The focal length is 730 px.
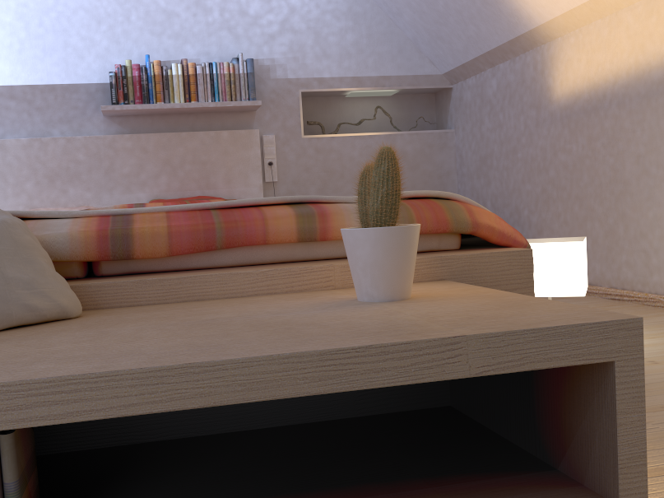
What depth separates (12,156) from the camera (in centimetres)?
407

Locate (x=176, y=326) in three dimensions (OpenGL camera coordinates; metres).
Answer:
(-0.24, -0.12, -1.13)

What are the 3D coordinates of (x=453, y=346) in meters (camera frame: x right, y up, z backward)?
(0.15, -0.12, -0.91)

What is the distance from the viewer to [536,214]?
3916 mm

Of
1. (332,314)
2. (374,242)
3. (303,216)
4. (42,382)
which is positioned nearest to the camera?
(42,382)

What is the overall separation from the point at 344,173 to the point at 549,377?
11.8ft

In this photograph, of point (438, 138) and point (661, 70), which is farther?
point (438, 138)

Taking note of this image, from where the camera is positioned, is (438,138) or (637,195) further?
(438,138)

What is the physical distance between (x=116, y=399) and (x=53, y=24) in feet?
12.9

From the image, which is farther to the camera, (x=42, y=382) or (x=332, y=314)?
(x=332, y=314)

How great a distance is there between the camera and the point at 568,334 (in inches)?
37.3

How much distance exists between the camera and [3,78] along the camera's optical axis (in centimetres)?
414

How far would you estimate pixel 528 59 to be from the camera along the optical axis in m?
3.90

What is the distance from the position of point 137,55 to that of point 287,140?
3.37 feet

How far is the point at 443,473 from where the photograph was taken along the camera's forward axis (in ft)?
3.69

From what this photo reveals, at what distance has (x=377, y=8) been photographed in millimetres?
4681

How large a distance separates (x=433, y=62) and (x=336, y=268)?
3513 mm

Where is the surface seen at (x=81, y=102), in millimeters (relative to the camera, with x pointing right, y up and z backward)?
(-1477, 862, -4251)

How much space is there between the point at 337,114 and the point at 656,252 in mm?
2477

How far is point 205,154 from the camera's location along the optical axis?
4.34m

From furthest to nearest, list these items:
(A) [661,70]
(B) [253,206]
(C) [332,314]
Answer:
(A) [661,70] → (B) [253,206] → (C) [332,314]

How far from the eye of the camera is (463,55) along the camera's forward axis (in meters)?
4.41

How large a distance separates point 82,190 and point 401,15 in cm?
220
